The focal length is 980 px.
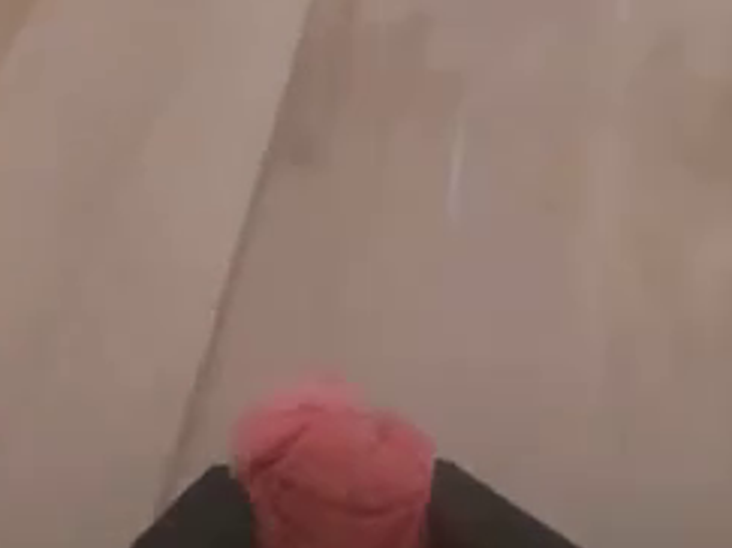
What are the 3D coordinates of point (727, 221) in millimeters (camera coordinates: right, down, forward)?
(49, -7, 141)

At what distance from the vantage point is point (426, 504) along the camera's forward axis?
3.81 inches

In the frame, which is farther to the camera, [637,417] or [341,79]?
[341,79]

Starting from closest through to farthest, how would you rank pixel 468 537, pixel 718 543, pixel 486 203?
pixel 468 537, pixel 718 543, pixel 486 203

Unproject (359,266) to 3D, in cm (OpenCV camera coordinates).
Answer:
(-0.1, -0.1, 13.5)

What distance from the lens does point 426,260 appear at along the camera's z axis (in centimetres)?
13.6

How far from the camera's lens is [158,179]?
0.142 m

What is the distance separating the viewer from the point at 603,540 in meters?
0.116

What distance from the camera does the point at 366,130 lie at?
0.148m

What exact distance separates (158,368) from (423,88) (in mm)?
60

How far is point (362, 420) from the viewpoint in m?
0.106

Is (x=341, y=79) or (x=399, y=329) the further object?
(x=341, y=79)

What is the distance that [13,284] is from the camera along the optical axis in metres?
0.132

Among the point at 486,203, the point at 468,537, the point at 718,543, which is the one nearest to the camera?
the point at 468,537

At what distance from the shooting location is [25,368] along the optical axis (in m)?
0.126

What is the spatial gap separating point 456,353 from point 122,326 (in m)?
0.045

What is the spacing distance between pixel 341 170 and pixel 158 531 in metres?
0.073

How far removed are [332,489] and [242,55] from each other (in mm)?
81

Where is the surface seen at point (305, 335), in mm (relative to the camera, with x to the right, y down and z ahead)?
(-8, 8, 130)

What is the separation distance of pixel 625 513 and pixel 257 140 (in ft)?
0.239

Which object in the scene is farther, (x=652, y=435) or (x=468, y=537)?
(x=652, y=435)

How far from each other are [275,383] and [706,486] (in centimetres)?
5.3

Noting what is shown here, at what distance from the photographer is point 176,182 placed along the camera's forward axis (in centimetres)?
14.2
